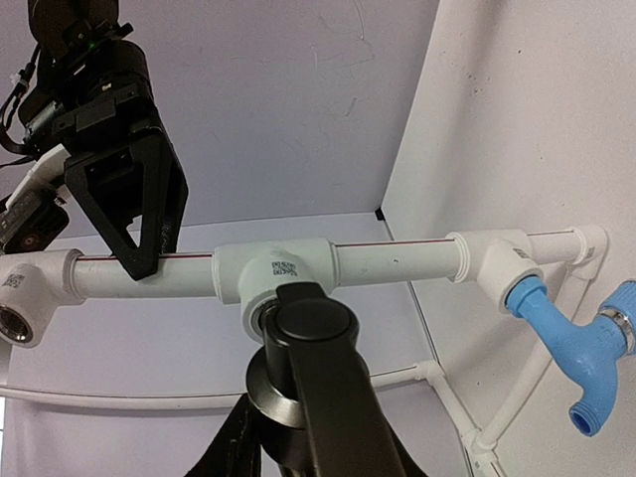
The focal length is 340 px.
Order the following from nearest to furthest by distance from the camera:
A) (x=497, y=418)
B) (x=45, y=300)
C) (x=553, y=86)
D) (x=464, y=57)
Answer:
1. (x=45, y=300)
2. (x=553, y=86)
3. (x=497, y=418)
4. (x=464, y=57)

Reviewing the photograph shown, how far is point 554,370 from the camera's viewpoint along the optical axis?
0.959 feet

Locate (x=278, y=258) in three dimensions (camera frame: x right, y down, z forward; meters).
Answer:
(-0.015, 0.012, 0.160)

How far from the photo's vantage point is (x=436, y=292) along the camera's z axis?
57.0 centimetres

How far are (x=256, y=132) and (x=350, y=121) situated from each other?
0.18m

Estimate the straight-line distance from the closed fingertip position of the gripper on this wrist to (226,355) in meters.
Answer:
0.56

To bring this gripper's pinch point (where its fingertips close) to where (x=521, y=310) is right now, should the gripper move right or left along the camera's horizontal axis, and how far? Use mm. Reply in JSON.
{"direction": "right", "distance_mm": 119}

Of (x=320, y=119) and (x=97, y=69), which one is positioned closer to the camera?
(x=97, y=69)

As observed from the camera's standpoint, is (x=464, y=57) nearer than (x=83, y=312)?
Yes

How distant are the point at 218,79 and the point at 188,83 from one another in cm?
5.3

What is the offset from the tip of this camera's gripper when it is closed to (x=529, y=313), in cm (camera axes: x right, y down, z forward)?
(12.1, -0.7, 6.2)

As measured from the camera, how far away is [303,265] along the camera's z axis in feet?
0.53

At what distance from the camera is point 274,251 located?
16.7 cm

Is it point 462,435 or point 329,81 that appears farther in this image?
point 329,81

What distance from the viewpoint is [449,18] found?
0.42m

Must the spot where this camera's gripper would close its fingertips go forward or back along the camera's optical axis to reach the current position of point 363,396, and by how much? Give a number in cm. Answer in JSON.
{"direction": "back", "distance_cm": 3.9}

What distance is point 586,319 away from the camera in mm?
253

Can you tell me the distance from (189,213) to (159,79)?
13.36 inches

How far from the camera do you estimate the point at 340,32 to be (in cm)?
49.3

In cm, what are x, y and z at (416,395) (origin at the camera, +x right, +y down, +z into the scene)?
(20.4, 30.9, 57.2)

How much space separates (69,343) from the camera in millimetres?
571

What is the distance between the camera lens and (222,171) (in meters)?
0.69

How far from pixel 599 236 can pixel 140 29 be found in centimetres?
64.6

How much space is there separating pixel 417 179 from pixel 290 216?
1.110 feet

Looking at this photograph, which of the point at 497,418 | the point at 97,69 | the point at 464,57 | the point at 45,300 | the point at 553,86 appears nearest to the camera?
the point at 45,300

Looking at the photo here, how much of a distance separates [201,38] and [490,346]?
2.102 feet

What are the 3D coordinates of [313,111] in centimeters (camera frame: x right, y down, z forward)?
(0.7, -22.8, 61.2)
